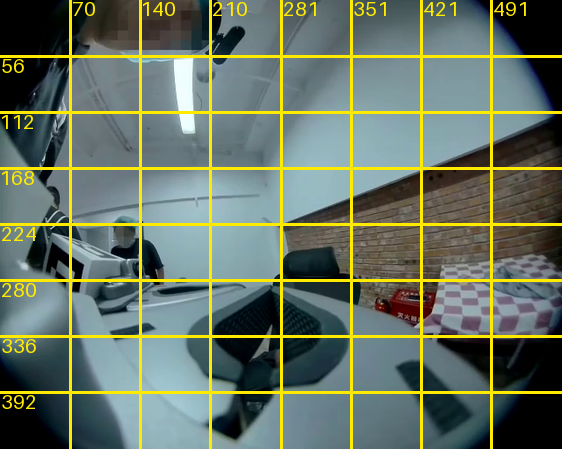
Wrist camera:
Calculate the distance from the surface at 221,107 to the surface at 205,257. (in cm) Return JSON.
{"answer_cm": 240}
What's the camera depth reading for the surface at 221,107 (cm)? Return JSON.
{"answer_cm": 154}
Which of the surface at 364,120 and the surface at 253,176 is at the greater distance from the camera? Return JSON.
{"answer": "surface at 253,176"}
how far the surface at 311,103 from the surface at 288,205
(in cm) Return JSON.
{"answer_cm": 144}
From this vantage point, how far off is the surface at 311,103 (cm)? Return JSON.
{"answer_cm": 124}
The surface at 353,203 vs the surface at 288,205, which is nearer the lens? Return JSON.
{"answer": "surface at 353,203"}
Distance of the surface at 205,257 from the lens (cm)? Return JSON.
{"answer_cm": 204}
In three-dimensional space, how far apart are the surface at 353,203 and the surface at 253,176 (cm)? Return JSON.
{"answer_cm": 197}
